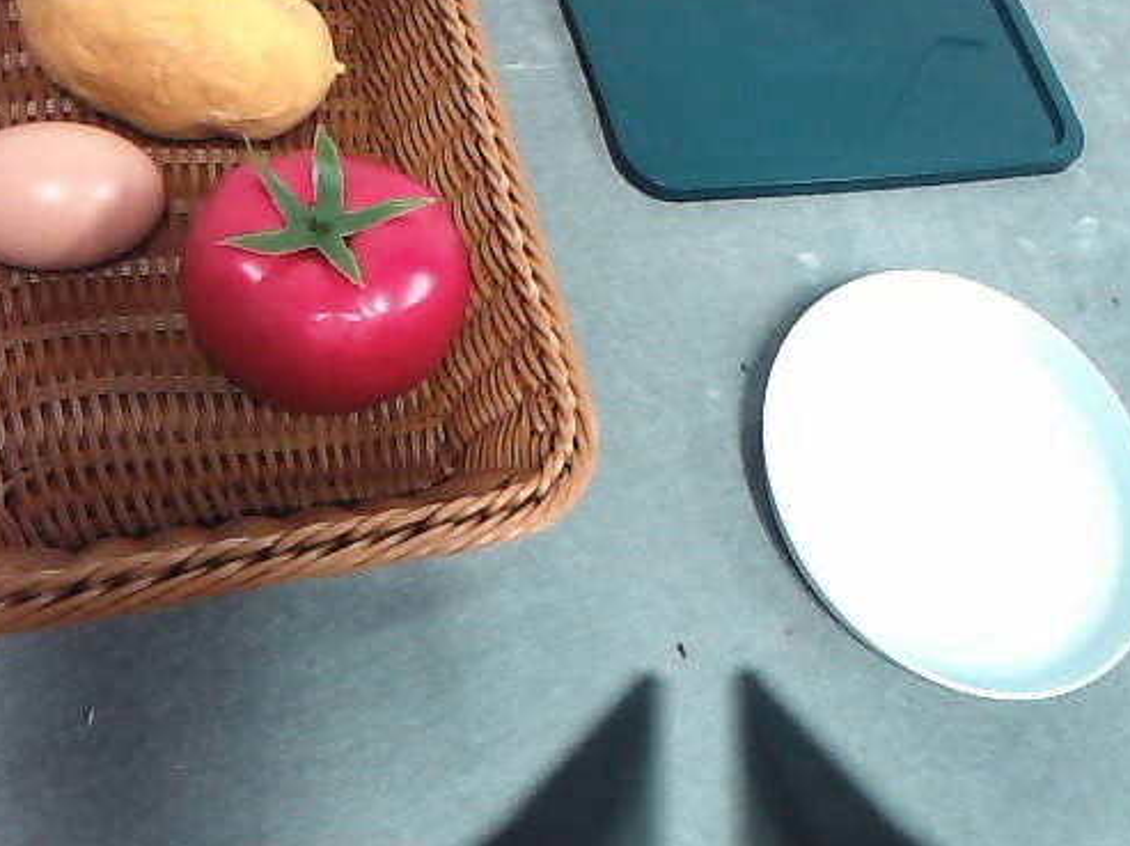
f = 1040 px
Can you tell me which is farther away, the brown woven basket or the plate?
The plate
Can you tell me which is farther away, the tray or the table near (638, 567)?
The tray
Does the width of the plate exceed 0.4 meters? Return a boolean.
False
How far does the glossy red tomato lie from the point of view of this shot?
0.291 meters
